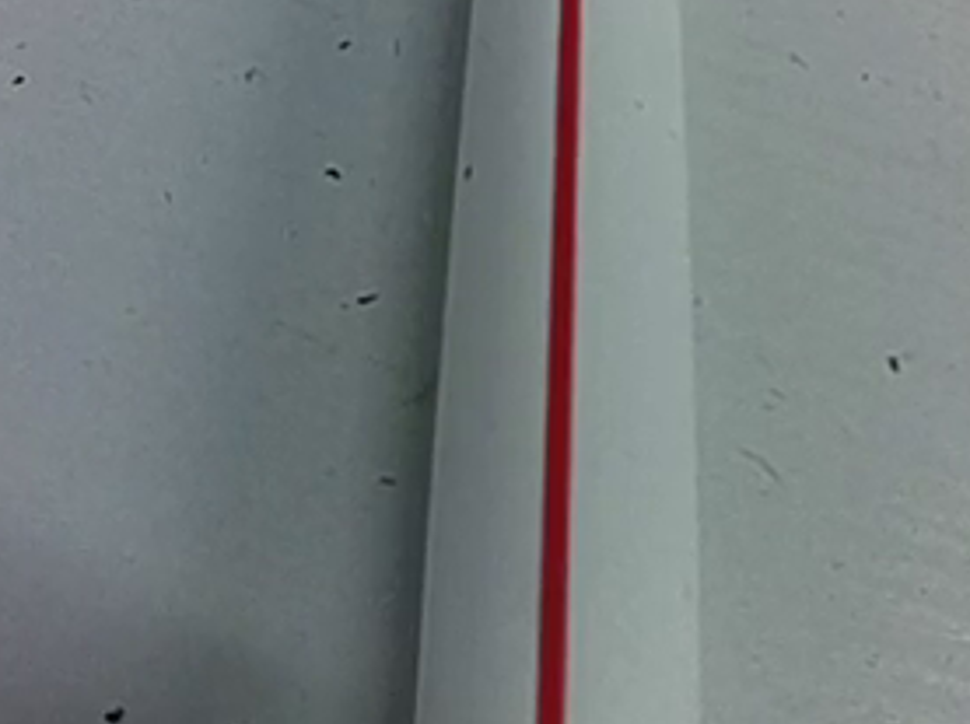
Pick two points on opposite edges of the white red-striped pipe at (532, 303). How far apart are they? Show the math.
Real size: about 2.6 cm
Edge pixels: (448, 301), (686, 309)
Size in pixels = sqrt((686 - 448)^2 + (309 - 301)^2) = 238 px
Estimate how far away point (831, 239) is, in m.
0.134
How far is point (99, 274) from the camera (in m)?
0.133
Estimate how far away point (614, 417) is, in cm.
11.9
